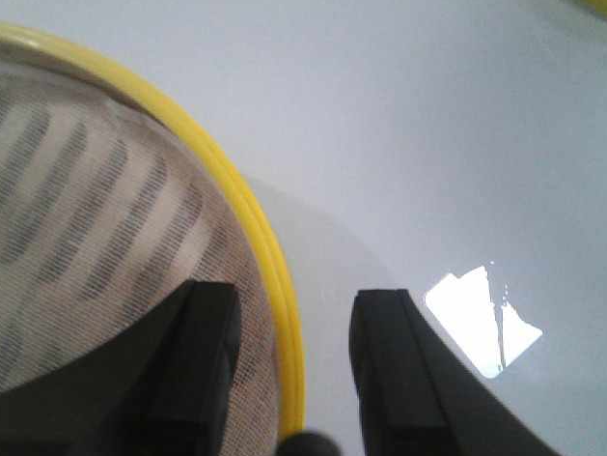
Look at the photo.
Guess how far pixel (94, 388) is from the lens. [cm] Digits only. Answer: 7.1
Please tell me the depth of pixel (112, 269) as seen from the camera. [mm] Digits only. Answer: 200
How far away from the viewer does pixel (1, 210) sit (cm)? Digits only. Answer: 19.9
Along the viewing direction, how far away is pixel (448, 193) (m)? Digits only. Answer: 0.266
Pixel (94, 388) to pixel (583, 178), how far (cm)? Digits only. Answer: 28.0
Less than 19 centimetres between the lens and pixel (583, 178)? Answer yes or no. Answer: no
